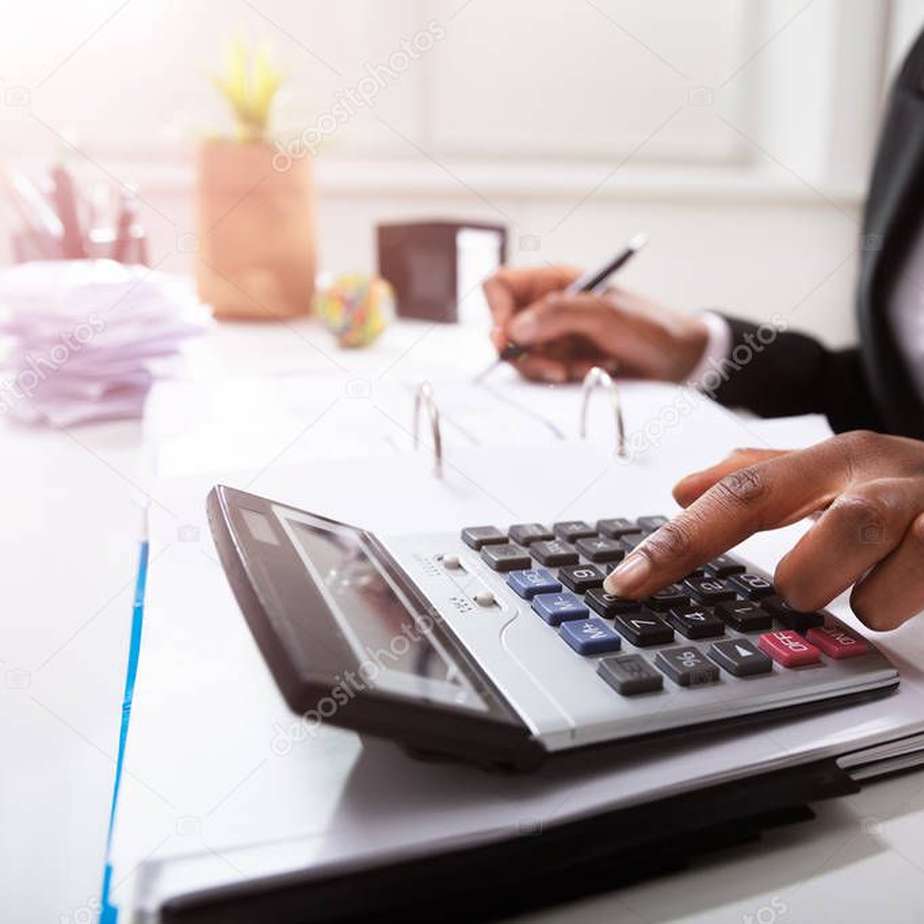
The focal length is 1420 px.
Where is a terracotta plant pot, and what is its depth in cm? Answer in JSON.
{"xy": [254, 232], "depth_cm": 87.6}
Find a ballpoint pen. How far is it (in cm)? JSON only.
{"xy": [577, 287], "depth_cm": 78.4}
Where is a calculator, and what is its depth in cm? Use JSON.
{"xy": [523, 634], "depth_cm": 41.8}
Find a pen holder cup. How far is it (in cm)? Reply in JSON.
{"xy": [95, 247], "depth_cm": 84.0}
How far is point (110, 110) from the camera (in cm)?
114.8
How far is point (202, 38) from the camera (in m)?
1.162
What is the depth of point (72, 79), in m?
1.130
